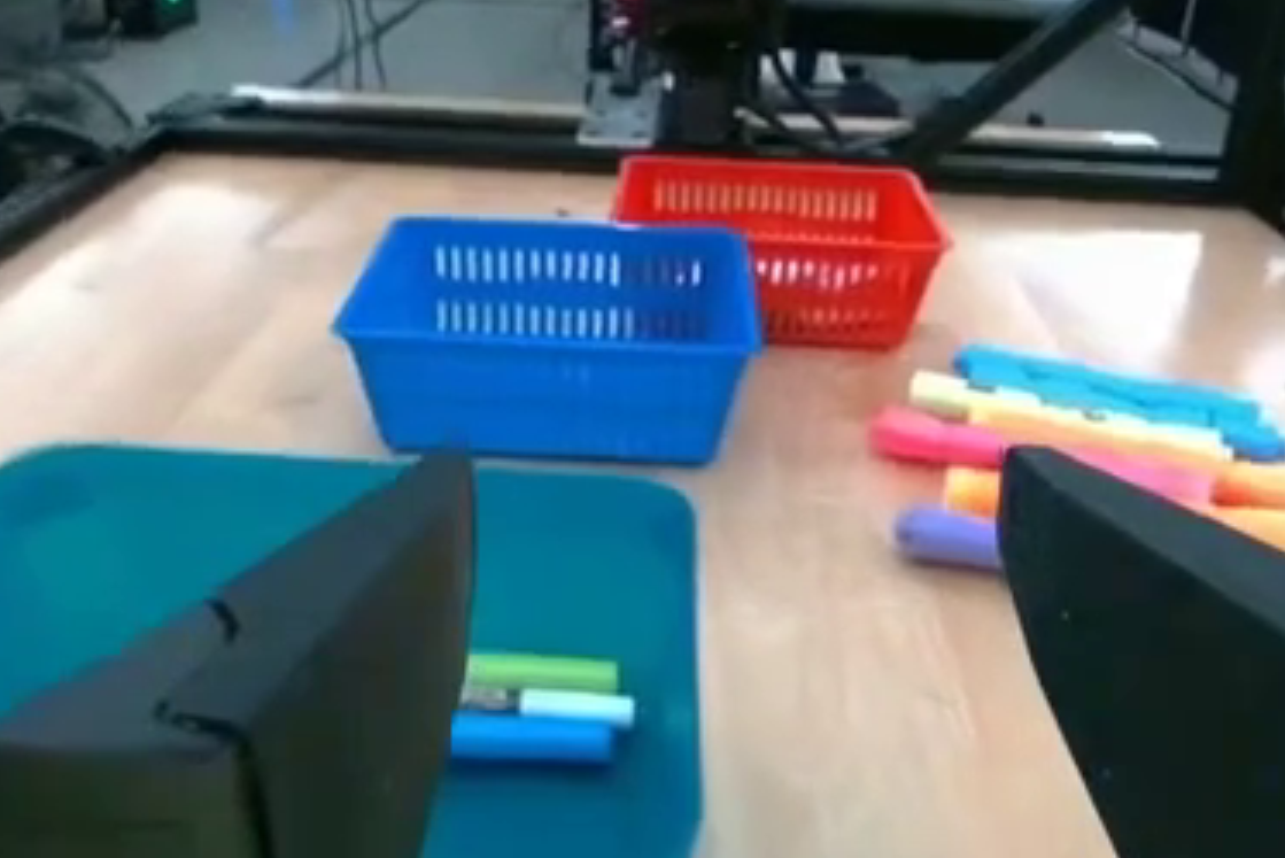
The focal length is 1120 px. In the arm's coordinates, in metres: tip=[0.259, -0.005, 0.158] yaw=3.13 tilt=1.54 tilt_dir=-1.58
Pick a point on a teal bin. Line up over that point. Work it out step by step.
Teal bin: pixel (91, 539)
Going straight down, the gripper lands: below the picture
Gap right in the picture ≈ -0.159 m
Gap up in the picture ≈ 0.171 m
Picture right, in the arm's axes = (cos(yaw), sin(yaw)) = (cos(3.13), sin(3.13)) = (-1.000, 0.012)
Picture up, in the arm's axes = (-sin(yaw), cos(yaw)) = (-0.012, -1.000)
Move = gap right × picture right + gap up × picture up = -0.159 × (-1.000, 0.012) + 0.171 × (-0.012, -1.000) = (0.157, -0.173) m
New position = tip + move = (0.259, -0.005) + (0.157, -0.173) = (0.416, -0.178) m
Distance to move = √(0.157² + (-0.173)²) = 0.234 m
Lined up to begin with (within 0.02 m)? 0.234 ≥ 0.02, so no
